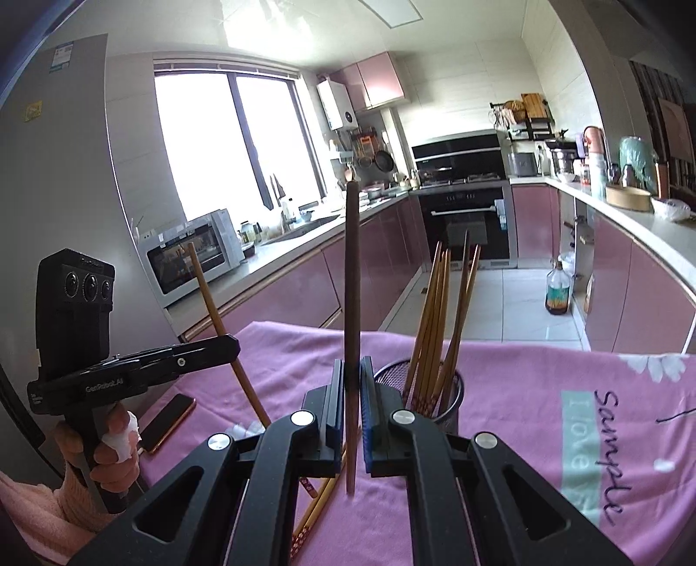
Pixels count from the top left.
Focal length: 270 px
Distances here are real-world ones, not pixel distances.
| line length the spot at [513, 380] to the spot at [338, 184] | 227 cm |
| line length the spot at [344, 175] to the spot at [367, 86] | 102 cm |
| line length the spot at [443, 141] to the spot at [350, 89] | 109 cm |
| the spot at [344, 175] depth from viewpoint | 227 cm |
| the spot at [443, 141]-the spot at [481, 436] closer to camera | The spot at [481, 436] |
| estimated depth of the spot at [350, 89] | 210 cm |
